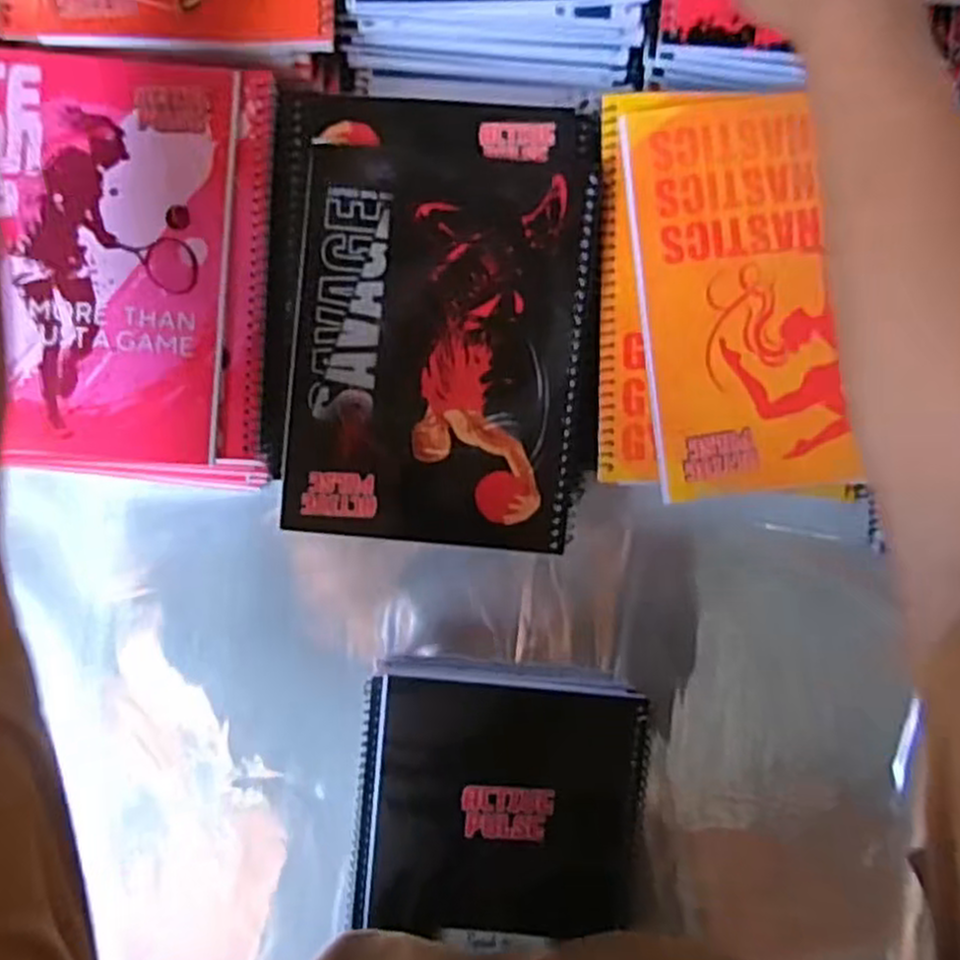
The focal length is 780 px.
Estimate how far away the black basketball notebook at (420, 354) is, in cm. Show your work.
Edges: (437, 100), (437, 545)
Actual size ~ 22.8 cm
Apparent size = 545 - 100 = 445 px
Depth = focal length * actual size / apparent size = 780 * 22.8 / 445 = 40.0 cm
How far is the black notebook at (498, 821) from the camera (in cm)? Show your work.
Edges: (357, 802), (642, 802)
Actual size ~ 16.1 cm
Apparent size = 642 - 357 = 285 px
Depth = focal length * actual size / apparent size = 780 * 16.1 / 285 = 44.1 cm
